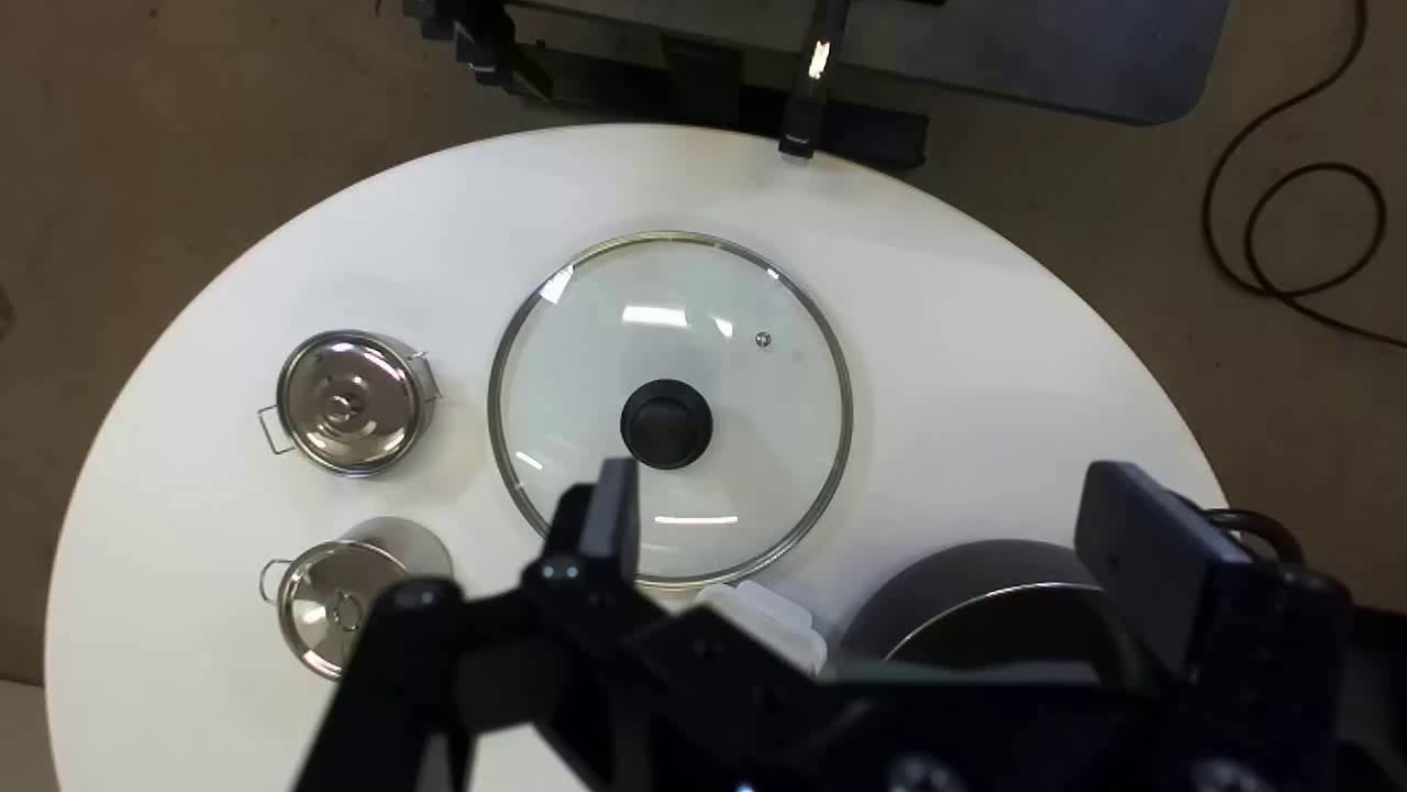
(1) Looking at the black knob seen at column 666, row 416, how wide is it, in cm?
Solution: 5.7 centimeters
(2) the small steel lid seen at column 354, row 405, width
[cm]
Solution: 9.6 centimeters
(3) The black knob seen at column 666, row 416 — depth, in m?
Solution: 0.496 meters
